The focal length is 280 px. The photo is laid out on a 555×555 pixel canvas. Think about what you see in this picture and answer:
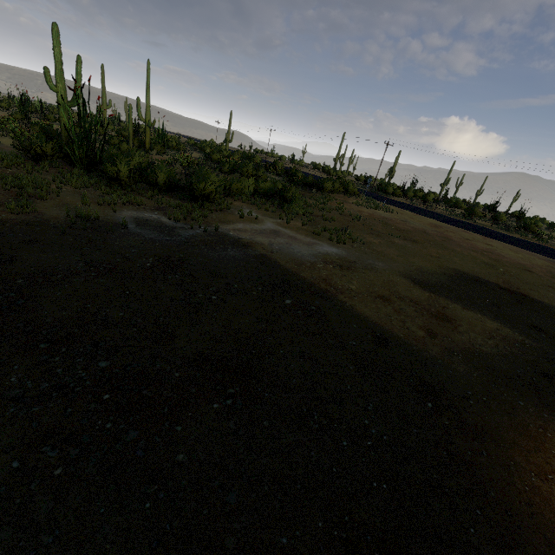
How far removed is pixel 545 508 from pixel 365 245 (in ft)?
41.3

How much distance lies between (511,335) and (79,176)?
21.4m

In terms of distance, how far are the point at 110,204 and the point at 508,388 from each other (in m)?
15.6

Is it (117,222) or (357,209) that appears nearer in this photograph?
(117,222)

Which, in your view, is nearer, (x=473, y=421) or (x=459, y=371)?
(x=473, y=421)

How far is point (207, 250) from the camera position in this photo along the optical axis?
400 inches

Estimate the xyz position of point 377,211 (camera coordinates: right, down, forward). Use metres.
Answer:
(9.93, -6.57, 27.50)

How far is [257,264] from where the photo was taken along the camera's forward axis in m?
9.75

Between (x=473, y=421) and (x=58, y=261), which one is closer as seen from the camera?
(x=473, y=421)

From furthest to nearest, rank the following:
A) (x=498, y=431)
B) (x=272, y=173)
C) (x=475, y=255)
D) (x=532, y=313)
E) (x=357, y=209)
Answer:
(x=272, y=173) → (x=357, y=209) → (x=475, y=255) → (x=532, y=313) → (x=498, y=431)

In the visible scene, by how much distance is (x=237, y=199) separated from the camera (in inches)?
771

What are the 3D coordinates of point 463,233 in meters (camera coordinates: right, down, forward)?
(16.81, -3.96, 25.08)

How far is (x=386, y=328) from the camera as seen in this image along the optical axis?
7.55 m

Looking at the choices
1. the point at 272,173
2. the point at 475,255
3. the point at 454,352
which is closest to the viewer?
the point at 454,352

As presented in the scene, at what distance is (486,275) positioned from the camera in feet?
47.3

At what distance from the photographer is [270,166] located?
138ft

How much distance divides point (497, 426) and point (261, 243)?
31.4 ft

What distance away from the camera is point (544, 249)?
84.6 ft

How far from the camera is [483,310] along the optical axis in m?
9.94

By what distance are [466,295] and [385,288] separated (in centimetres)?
379

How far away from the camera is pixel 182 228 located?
1193cm

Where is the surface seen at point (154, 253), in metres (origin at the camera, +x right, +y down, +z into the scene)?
(-3.90, -0.76, 8.82)

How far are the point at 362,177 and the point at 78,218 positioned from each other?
6622 cm
